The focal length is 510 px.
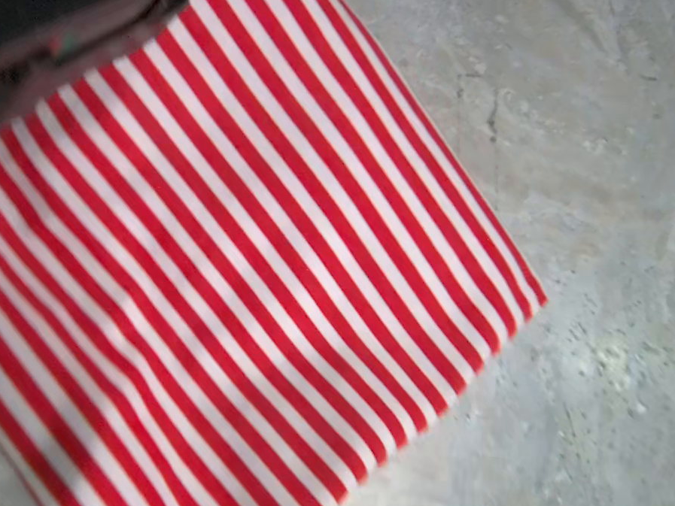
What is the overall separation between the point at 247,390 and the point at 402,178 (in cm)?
10.0

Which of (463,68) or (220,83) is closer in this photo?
(220,83)

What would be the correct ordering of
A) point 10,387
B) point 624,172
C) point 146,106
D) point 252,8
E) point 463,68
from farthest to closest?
point 624,172
point 463,68
point 252,8
point 146,106
point 10,387

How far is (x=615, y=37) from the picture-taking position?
0.923 feet

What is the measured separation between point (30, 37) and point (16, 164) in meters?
0.102

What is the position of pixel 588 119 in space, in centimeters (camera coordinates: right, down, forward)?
(10.6, -5.7, 27.2)

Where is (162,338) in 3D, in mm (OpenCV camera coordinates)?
(-61, 28, 168)

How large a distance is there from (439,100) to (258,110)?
3.32 inches

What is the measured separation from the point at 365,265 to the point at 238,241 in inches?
2.07

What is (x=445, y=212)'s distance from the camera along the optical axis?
0.754ft

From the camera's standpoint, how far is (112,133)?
162 mm

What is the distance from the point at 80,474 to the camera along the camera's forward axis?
0.506 ft

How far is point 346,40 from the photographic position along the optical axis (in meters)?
0.216

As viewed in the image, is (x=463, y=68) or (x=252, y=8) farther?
(x=463, y=68)

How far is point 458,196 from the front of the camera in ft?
0.770

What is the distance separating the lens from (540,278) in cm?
25.4

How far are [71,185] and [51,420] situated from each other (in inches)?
2.93

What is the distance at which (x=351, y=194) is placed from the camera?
0.680ft

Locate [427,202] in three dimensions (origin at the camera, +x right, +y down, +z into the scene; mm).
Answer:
(33, -19, 225)

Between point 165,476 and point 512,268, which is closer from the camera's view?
point 165,476

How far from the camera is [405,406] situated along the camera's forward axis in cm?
21.4

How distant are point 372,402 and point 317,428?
0.025m

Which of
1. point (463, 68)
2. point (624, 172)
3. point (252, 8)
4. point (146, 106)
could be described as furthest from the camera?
point (624, 172)
